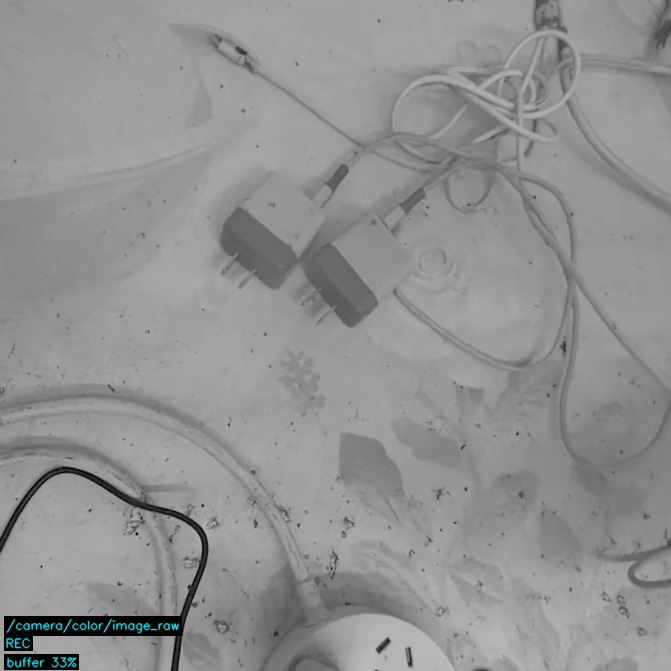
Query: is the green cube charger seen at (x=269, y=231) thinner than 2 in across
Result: Yes.
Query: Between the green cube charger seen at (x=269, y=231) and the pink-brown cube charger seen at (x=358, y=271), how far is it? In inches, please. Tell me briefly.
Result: ~2 in
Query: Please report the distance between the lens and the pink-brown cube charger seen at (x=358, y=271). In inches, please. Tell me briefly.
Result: Roughly 12 in from the viewpoint.
